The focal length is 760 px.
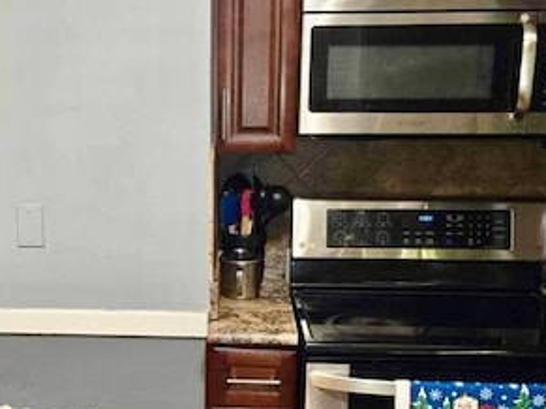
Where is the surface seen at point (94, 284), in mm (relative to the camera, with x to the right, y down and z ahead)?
(-457, 204, 1911)

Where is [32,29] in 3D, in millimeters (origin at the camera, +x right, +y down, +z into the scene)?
(-578, -420, 1825)

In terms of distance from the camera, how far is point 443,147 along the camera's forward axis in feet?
8.07

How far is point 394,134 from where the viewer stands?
2.12 m

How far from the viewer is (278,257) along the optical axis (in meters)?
2.42

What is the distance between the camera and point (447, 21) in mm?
2079

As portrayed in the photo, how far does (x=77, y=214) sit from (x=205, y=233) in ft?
1.07

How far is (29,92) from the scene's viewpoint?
1.84 metres

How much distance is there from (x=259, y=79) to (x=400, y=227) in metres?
0.65

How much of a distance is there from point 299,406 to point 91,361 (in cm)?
55

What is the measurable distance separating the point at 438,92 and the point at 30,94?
106 centimetres

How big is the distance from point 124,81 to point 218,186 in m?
0.56

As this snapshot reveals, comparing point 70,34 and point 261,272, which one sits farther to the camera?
point 261,272

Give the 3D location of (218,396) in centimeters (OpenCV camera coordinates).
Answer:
(-14, 49, 193)

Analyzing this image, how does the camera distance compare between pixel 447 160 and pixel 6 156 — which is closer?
pixel 6 156

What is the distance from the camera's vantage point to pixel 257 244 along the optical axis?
223 cm

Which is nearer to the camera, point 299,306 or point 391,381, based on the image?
point 391,381

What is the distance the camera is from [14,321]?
1.90 metres

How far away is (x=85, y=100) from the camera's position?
185cm

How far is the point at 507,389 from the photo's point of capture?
1805mm

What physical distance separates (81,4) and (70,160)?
0.37 m
